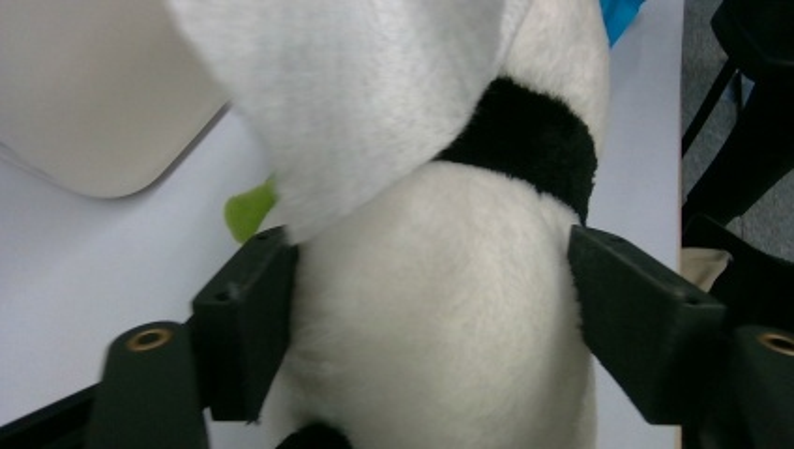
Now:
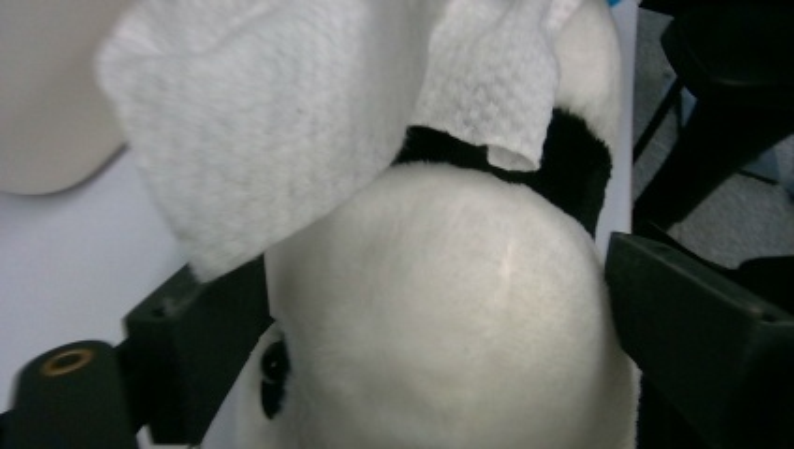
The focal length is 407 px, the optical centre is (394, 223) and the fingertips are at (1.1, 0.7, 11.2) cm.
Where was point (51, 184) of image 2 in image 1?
[123, 188]
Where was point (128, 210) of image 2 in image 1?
[189, 209]
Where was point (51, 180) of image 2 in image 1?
[123, 184]
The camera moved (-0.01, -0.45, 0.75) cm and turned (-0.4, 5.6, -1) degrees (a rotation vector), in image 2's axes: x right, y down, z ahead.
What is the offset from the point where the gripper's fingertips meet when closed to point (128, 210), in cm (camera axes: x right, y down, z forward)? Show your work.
Match in image 1: (189, 209)
Lens distortion: small
With the camera's turn undone = (189, 209) rotated by (0.4, -5.6, 1) degrees = (137, 201)
Parallax in x = 137 − 128 = 9 px, too small to triangulate
Estimated depth ≈ 21.9 cm
Right of the camera ≈ -14.5 cm
Down from the camera ≈ -0.7 cm
From the fingertips = (right, down, depth) − fingertips = (-14.5, -0.7, 21.9) − (1.1, 0.7, 11.2) = (-15.6, -1.4, 10.7) cm
Between the fingers? no
